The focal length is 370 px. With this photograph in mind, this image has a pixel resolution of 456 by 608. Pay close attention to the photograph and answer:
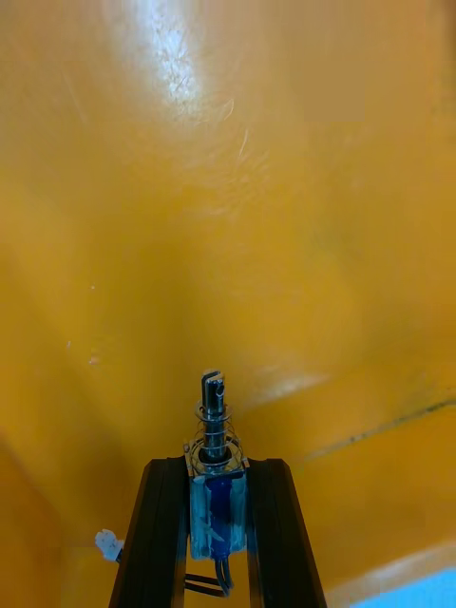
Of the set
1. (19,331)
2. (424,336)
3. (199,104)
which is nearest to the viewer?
(199,104)

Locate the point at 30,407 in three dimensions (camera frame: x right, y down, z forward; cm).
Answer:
(-9.5, 5.7, 18.7)

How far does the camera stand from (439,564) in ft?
0.512

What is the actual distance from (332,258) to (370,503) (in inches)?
4.76

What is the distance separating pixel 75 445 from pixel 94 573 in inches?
2.87

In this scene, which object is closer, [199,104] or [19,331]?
[199,104]

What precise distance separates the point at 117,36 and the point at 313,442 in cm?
21.7

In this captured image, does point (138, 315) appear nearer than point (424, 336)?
Yes

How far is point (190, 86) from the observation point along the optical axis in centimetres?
15.1

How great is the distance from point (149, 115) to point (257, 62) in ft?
0.162

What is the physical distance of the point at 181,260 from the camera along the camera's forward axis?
17.3 cm

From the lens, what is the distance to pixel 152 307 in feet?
0.584

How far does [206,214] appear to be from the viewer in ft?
0.550

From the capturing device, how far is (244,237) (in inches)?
6.79

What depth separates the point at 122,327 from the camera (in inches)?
7.06

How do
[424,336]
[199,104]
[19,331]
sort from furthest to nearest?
1. [424,336]
2. [19,331]
3. [199,104]

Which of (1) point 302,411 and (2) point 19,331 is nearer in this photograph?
(2) point 19,331

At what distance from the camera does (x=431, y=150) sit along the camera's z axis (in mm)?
170

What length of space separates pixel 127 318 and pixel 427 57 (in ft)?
0.576

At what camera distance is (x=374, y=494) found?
184 mm

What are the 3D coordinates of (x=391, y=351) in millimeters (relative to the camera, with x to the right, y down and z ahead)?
(93, 31, 200)

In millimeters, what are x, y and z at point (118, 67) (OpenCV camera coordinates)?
(-40, -90, 147)
